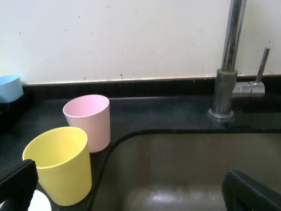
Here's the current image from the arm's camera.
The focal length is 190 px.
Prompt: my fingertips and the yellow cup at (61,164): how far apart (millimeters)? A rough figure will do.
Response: 135

